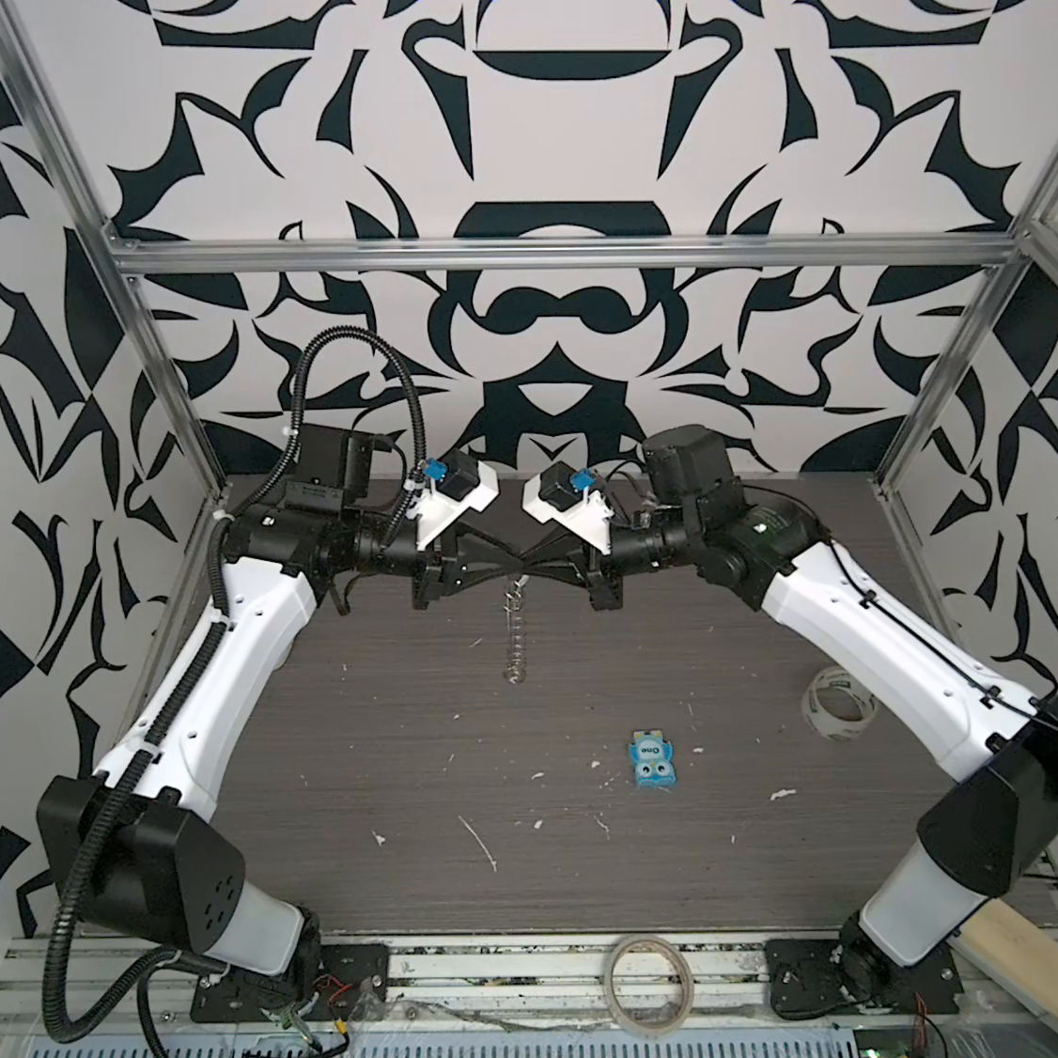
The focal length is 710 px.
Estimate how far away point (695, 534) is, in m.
0.593
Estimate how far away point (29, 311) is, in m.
0.820
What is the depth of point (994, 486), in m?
1.011
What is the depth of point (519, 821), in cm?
86.5
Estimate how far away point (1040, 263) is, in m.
0.883
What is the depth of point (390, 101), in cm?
82.0
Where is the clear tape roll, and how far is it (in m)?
(686, 963), 0.758 m
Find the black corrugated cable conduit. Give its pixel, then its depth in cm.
(60, 1023), 36.1 cm
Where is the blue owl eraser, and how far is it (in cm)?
(654, 758), 89.9 cm
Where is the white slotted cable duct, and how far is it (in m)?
(378, 1054), 0.716 m
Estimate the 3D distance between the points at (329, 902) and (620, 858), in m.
0.339
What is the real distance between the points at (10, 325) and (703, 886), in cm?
99.9
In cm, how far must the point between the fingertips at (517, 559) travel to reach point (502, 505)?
9.8
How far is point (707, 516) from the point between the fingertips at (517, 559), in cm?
19.3
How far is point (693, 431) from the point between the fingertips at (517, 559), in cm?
21.0
